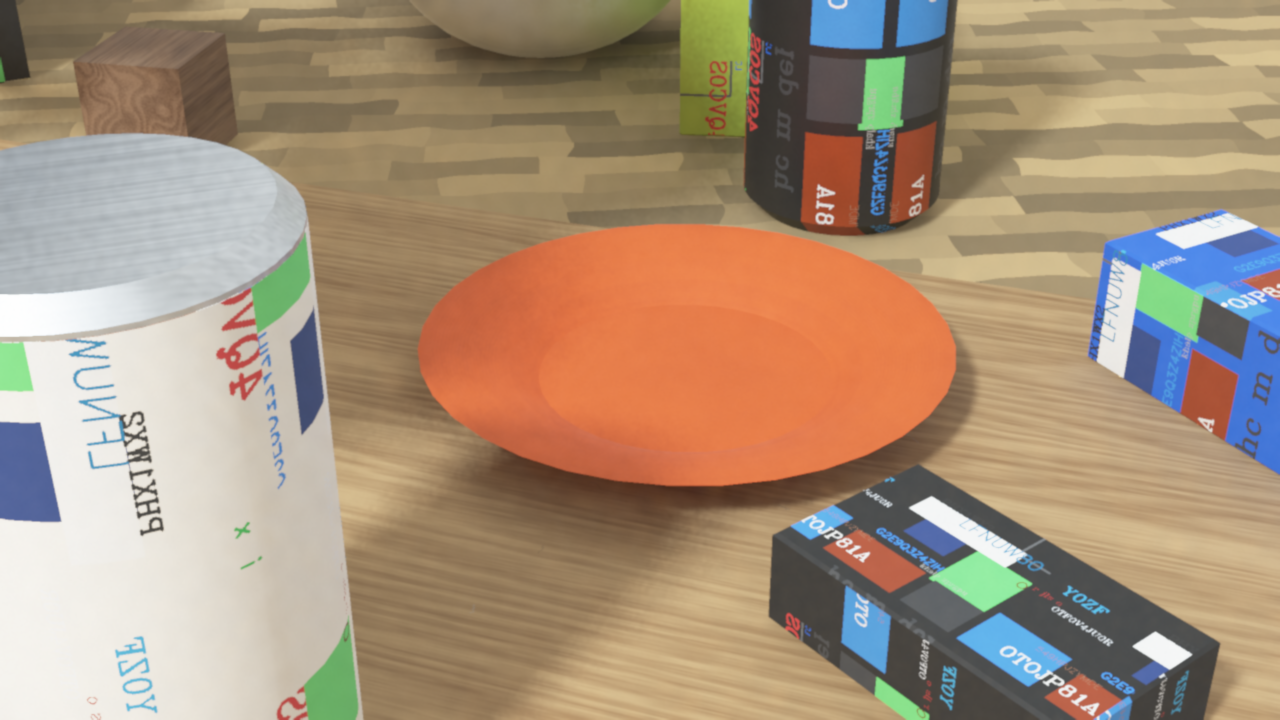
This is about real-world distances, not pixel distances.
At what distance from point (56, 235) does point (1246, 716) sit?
24.1 cm

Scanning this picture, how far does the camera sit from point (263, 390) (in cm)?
24.1

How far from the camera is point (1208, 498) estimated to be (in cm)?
39.2

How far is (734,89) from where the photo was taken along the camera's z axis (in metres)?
0.58

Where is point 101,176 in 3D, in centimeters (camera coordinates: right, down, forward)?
(-8.3, -2.8, 25.4)

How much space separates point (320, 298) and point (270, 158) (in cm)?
11.4

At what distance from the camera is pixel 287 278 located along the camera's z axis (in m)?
0.24

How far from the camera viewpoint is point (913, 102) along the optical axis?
19.61 inches

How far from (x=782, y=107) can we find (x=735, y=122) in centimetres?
8.8

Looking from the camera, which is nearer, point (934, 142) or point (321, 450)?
point (321, 450)

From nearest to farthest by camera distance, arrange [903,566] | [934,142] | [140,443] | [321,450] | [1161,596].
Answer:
[140,443]
[321,450]
[903,566]
[1161,596]
[934,142]

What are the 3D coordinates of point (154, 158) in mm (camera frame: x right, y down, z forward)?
(-77, -32, 260)

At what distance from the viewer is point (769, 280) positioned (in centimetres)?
47.1

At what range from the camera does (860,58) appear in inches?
19.14

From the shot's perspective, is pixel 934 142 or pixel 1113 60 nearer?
pixel 934 142

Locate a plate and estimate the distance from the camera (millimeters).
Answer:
(687,354), 445 millimeters

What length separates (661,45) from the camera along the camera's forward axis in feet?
2.24

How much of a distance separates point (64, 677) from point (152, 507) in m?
0.03
